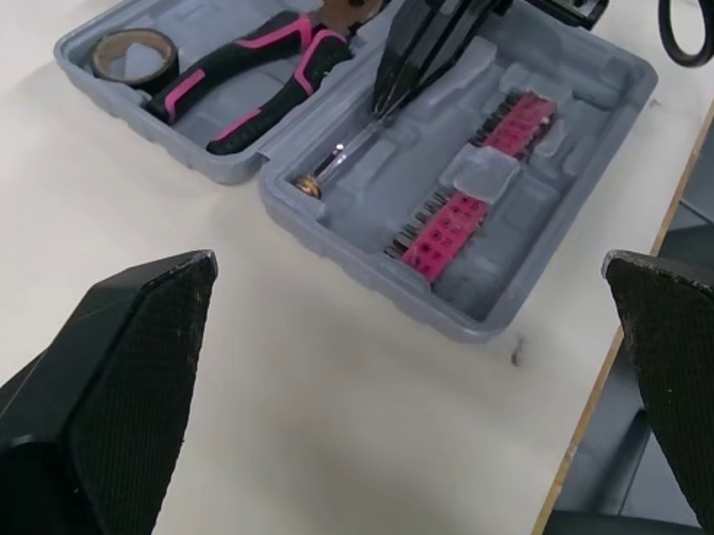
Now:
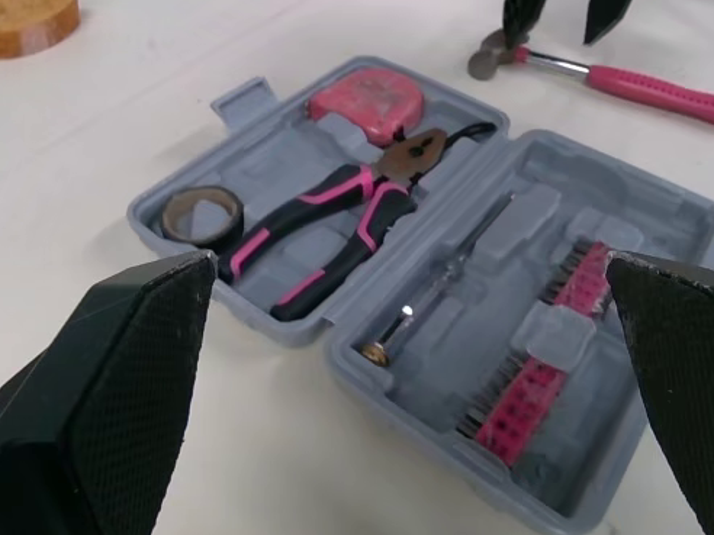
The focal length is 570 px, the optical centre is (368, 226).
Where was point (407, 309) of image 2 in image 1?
[340, 146]
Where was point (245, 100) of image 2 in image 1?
out of view
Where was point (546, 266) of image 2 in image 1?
[478, 114]
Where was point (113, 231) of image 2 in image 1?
[40, 73]
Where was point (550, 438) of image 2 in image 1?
[470, 261]
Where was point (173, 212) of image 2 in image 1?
[104, 55]
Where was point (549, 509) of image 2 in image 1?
[463, 314]
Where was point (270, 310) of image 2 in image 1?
[206, 146]
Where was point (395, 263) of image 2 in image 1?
[331, 104]
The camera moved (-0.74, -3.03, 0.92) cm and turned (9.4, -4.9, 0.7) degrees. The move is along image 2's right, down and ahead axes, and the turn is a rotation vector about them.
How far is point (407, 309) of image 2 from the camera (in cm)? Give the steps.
Match in image 1: (340, 146)
Lens distortion: small
With the camera's turn undone = (340, 146) rotated by (-9.4, 4.9, -0.7) degrees = (389, 240)
Parallax in y = 240 - 309 = -69 px
Pixels from centre = 240 - 226 = 14 px
Depth = (focal length × move down - pixels from centre × move ahead) / parallax = (570 × (-3.03) - 14 × 0.92) / (-69) = (-1727.1 - 12.88) / (-69) = -1739.98 / (-69) = 25.2 cm
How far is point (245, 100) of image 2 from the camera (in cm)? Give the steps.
Match in image 1: out of view, so can't triangulate
Estimated depth ≈ 34.2 cm
